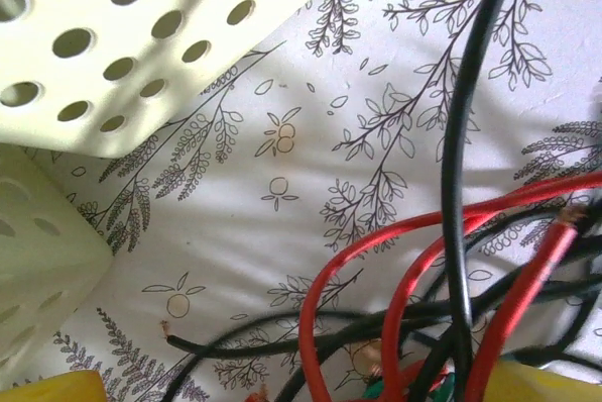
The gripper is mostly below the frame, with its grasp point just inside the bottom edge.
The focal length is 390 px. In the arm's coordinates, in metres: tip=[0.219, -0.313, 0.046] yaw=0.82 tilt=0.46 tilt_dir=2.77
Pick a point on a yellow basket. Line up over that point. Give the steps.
Yellow basket: pixel (57, 61)
Where the gripper would land: (306, 349)
Offset right in the picture ~ -0.039 m
Offset up in the picture ~ 0.069 m
Picture right, in the arm's axes = (cos(yaw), sin(yaw)) = (cos(0.82), sin(0.82)) = (0.682, 0.731)
Picture up, in the arm's axes = (-sin(yaw), cos(yaw)) = (-0.731, 0.682)
Move = offset right * picture right + offset up * picture up = -0.039 * (0.682, 0.731) + 0.069 * (-0.731, 0.682) = (-0.077, 0.019) m
Target = tip + move = (0.219, -0.313) + (-0.077, 0.019) = (0.142, -0.294) m
Distance to move = sqrt((-0.077)**2 + 0.019**2) = 0.079 m
Lined up already (within 0.02 m)? 0.079 >= 0.02, so no
